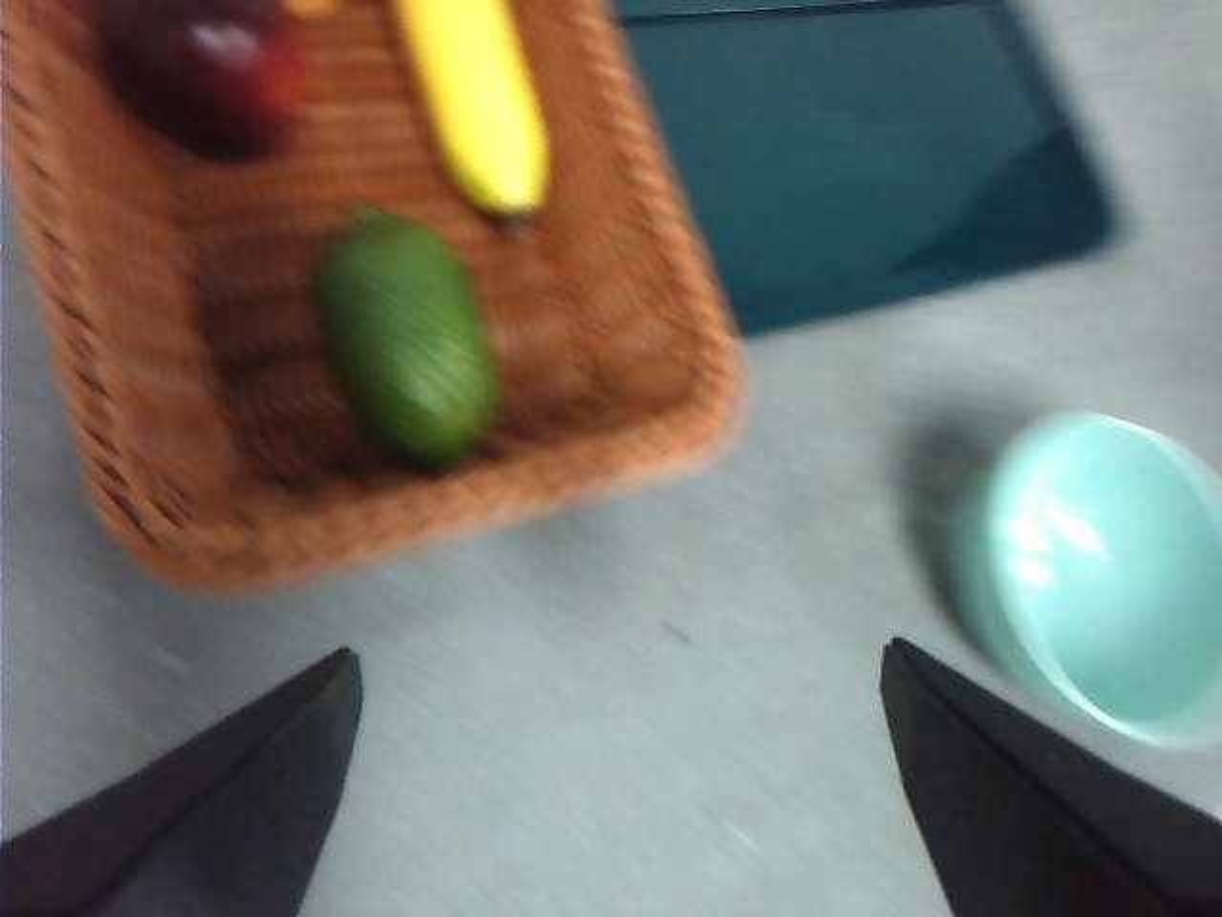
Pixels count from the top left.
What gripper opening do I need for the avocado? Answer: 2.0 inches
Length of the avocado? Answer: 3.4 inches
Ranking the banana and the dark red fruit by distance from the camera, which comes out farther? Answer: the banana
the depth at the avocado? Answer: 10.3 inches
Say the depth of the brown wicker basket. Answer: 9.8 inches
